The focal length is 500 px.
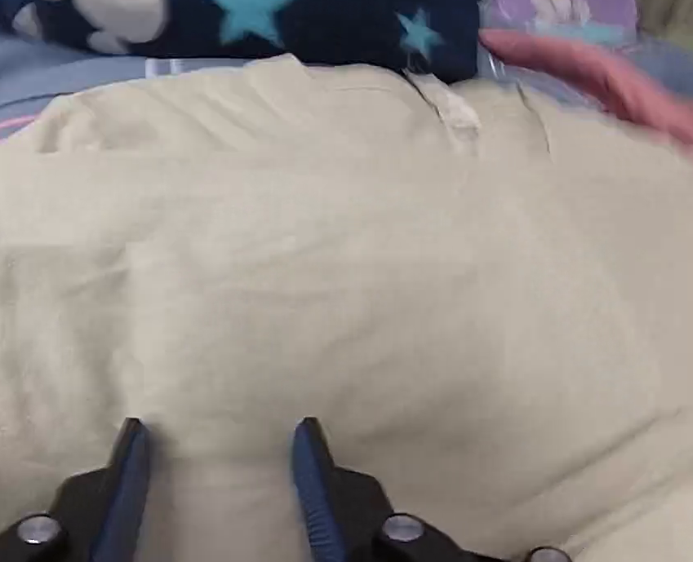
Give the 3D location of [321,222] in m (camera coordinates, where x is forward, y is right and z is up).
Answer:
(0.158, -0.008, 0.019)

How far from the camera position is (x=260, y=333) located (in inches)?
4.87

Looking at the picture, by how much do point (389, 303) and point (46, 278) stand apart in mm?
94

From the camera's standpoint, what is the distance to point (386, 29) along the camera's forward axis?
24.5cm

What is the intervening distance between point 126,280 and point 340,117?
123 millimetres

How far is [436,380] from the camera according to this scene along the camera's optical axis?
126 millimetres

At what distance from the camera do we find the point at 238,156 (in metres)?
0.172

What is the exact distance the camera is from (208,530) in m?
0.090

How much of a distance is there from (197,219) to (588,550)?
147mm

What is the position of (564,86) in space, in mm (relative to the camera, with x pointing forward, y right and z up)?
(364, 187, 157)

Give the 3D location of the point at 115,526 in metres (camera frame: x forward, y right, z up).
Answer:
(0.071, -0.038, -0.042)

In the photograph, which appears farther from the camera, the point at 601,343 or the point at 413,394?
the point at 601,343

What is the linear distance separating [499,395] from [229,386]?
0.070 metres

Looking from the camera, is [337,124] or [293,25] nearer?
[337,124]

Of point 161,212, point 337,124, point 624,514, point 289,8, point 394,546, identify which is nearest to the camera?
point 394,546

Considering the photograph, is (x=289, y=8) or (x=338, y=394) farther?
(x=289, y=8)

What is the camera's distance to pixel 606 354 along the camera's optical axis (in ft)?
0.489

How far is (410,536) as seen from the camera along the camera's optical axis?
73mm

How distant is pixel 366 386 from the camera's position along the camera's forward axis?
0.120 m

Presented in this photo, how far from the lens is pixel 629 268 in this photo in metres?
0.190

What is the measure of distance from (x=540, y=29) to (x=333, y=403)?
927mm

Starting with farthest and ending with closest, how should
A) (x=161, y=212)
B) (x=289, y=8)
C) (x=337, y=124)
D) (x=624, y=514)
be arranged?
(x=289, y=8), (x=337, y=124), (x=161, y=212), (x=624, y=514)

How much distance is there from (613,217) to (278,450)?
0.192 meters
